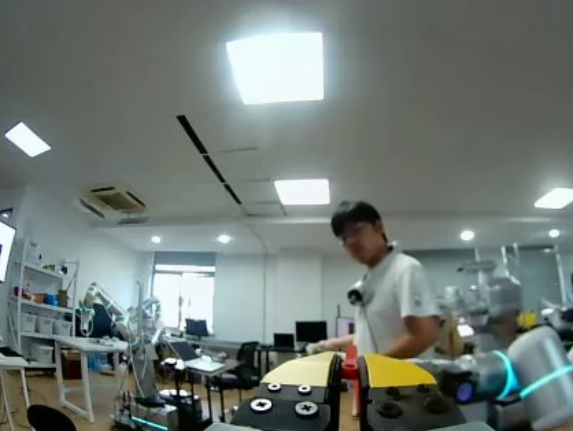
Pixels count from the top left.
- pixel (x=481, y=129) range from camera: 80 in
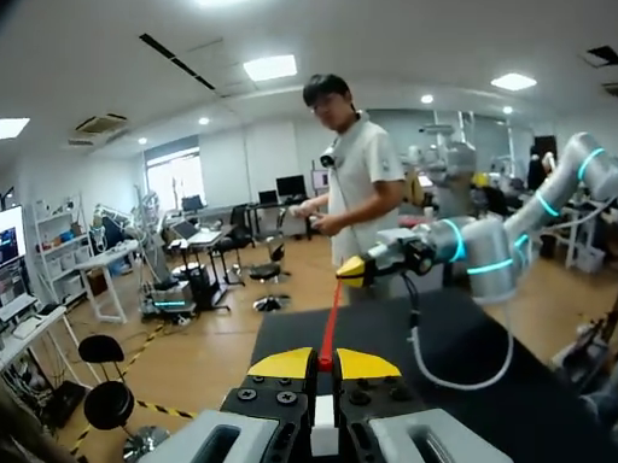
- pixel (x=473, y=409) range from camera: 13 in
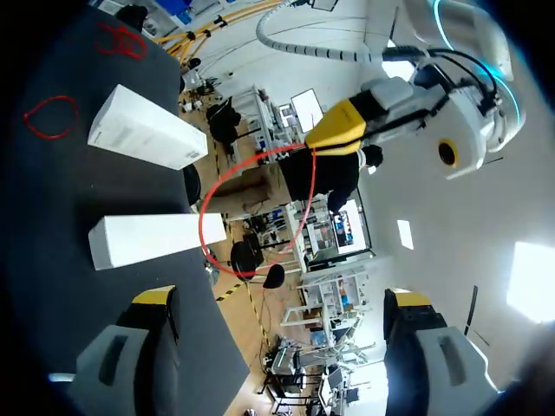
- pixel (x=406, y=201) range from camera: 109 in
